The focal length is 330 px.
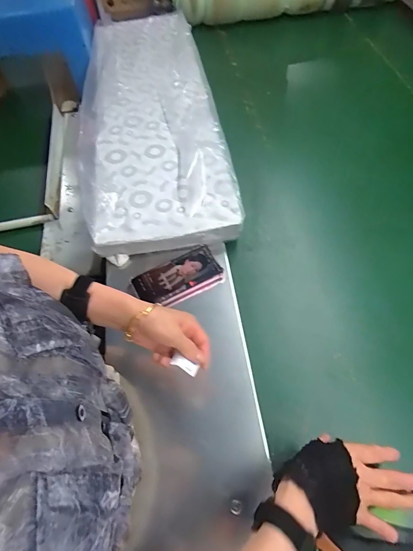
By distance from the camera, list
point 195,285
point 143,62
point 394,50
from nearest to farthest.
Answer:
point 195,285, point 143,62, point 394,50

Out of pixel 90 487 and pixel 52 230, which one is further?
pixel 52 230

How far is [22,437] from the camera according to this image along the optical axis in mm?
213

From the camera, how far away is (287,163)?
3.528 feet

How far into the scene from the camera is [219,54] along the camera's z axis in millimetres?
1094

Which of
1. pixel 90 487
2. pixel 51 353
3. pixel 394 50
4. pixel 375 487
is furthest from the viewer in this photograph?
pixel 394 50

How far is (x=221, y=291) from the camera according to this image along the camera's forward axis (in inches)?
24.29

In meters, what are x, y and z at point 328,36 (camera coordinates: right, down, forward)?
(0.394, -0.769, 1.068)

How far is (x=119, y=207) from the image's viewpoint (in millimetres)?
660

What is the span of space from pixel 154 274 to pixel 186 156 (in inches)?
10.99

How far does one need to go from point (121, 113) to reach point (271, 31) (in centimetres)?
69.0

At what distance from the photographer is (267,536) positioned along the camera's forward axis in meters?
0.305

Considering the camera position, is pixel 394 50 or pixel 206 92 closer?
pixel 206 92

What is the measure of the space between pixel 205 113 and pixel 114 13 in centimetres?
76.9

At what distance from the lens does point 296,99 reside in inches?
42.06

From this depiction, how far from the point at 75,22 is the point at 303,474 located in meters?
1.180

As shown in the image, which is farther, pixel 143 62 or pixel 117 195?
pixel 143 62

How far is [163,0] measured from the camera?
110.6 cm

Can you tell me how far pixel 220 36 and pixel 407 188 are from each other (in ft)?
2.630

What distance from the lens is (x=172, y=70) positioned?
0.898m

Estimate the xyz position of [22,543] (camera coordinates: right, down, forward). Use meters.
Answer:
(-0.099, 0.144, 0.178)

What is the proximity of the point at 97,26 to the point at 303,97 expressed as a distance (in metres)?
0.689

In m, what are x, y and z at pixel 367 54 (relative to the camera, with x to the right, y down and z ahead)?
(0.482, -0.664, 0.995)
